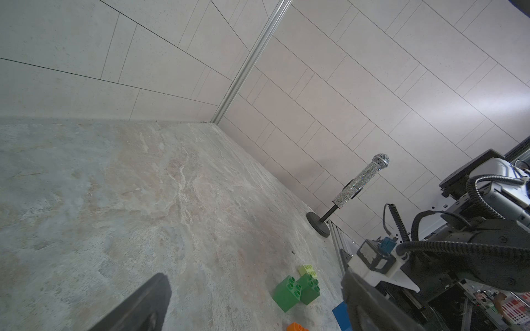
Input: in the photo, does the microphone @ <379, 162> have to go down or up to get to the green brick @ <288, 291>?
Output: Down.
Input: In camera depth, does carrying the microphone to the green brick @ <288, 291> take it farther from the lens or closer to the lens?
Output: Closer.
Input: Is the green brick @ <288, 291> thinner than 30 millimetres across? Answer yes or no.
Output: No.
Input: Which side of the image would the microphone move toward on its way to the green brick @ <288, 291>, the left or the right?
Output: Left.
